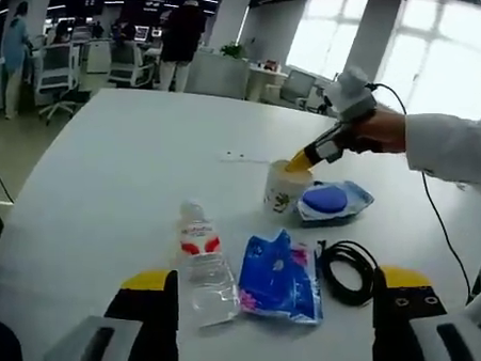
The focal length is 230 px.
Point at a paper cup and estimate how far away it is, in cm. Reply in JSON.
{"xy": [286, 186], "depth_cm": 33.8}
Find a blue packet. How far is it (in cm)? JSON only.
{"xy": [279, 286], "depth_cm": 25.8}
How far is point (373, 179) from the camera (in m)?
0.702
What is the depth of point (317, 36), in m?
3.640
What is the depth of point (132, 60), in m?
1.934
